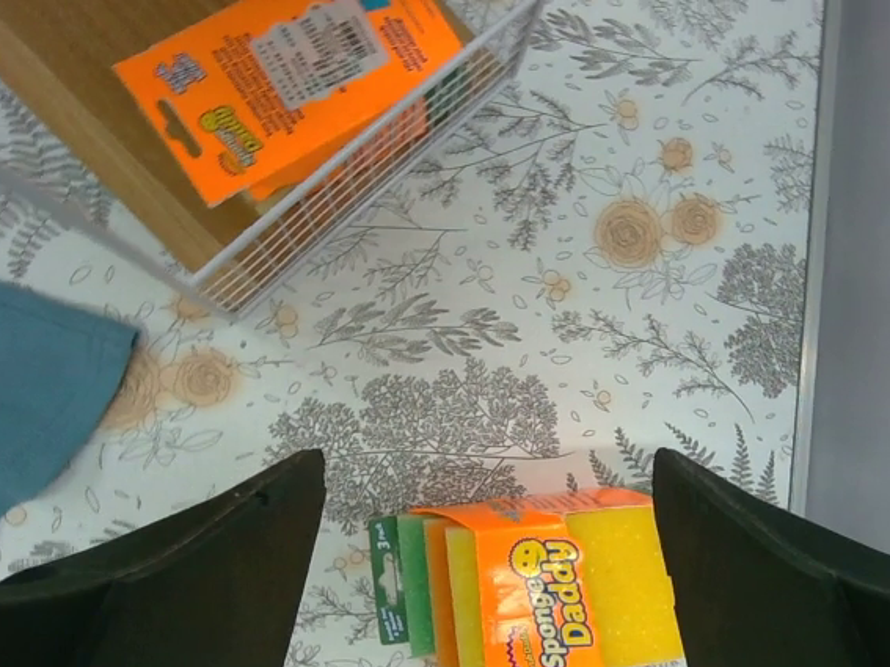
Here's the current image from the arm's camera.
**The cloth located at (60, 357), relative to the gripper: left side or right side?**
left

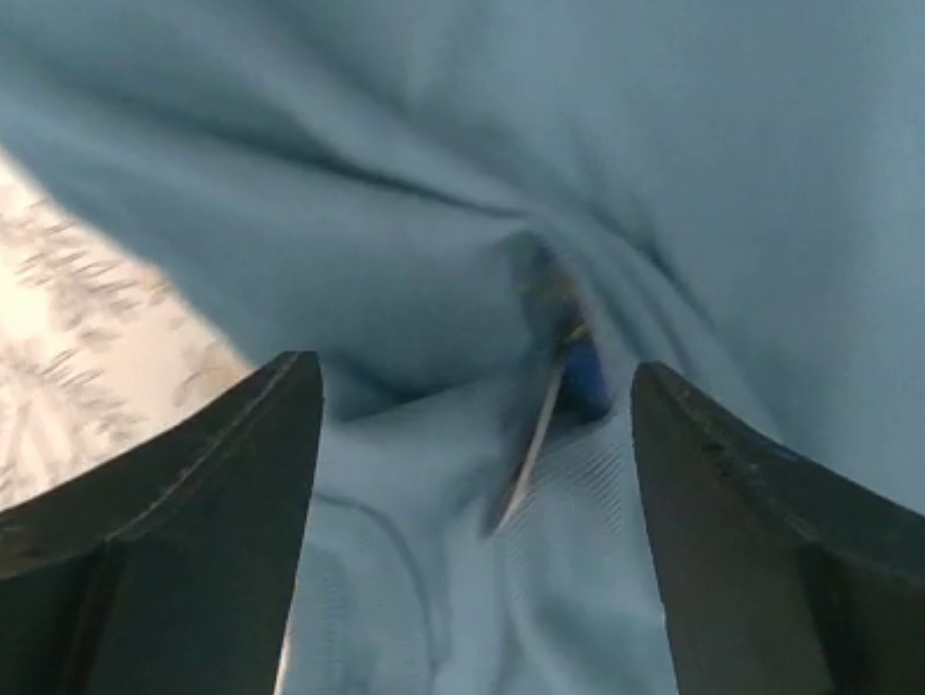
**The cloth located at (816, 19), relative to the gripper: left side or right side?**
right

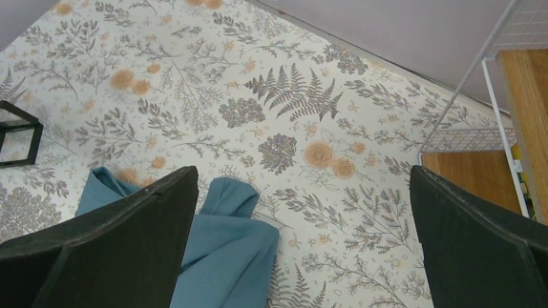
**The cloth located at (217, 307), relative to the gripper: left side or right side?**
left

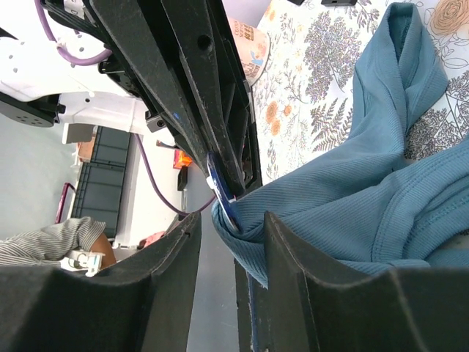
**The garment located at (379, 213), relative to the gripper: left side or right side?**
right

